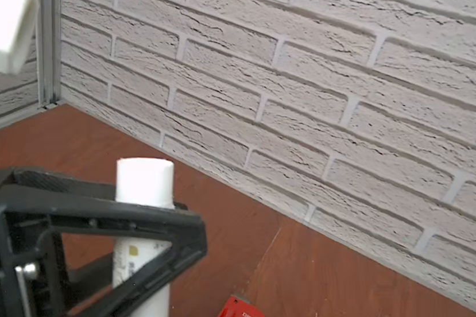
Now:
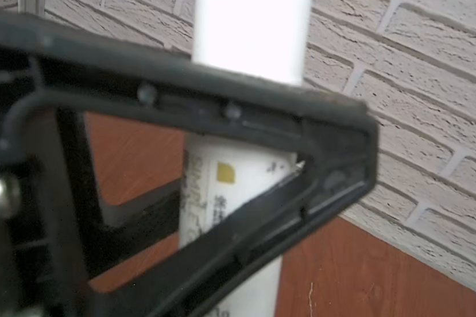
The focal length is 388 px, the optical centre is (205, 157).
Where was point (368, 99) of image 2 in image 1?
[364, 129]
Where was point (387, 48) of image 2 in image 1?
[378, 80]
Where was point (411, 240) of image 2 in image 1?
[421, 267]
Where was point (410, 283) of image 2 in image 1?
[420, 311]
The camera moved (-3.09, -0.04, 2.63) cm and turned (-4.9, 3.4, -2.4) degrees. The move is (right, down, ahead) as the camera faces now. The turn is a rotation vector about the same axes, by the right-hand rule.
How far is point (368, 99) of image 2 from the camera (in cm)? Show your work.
Match in image 1: (364, 129)
Lens distortion: small
With the camera's turn undone = (364, 129) rotated by (4.9, -3.4, 2.4) degrees = (341, 103)
Parallax in x = 341 - 368 = -27 px
Pixels from centre = 341 - 205 = 136 px
Depth = (focal length * move right - pixels from centre * move ahead) / parallax = (388 * (-3.09) - 136 * 2.63) / (-27) = (-1198.92 - 357.68) / (-27) = -1556.6 / (-27) = 57.7 cm
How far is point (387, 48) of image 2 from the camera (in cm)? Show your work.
Match in image 1: (378, 80)
Lens distortion: small, but non-square pixels can throw off triangulation
Depth by eye ≈ 53.7 cm
